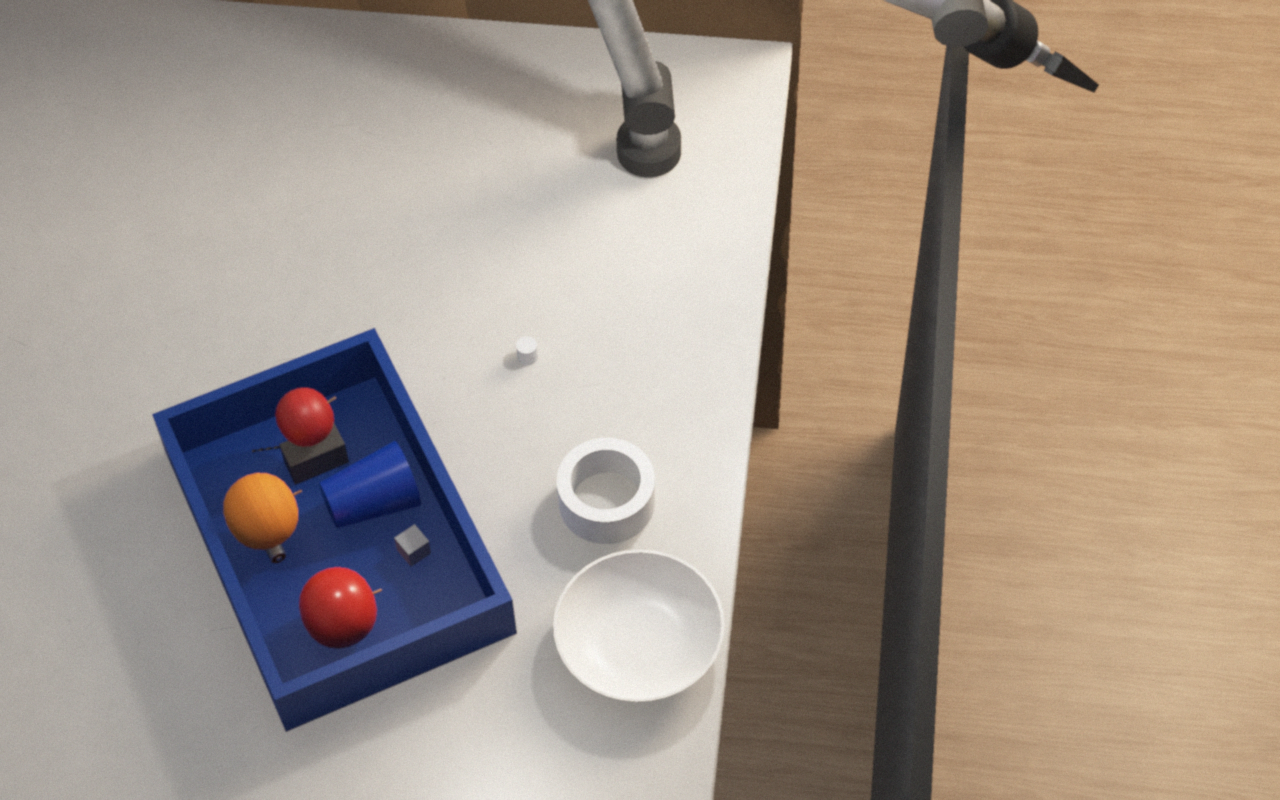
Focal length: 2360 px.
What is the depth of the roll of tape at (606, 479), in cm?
258.5
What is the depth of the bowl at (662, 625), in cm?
245.8
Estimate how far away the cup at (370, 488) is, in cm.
249.0
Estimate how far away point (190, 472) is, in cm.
250.7
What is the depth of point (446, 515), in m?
2.541
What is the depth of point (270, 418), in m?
2.629
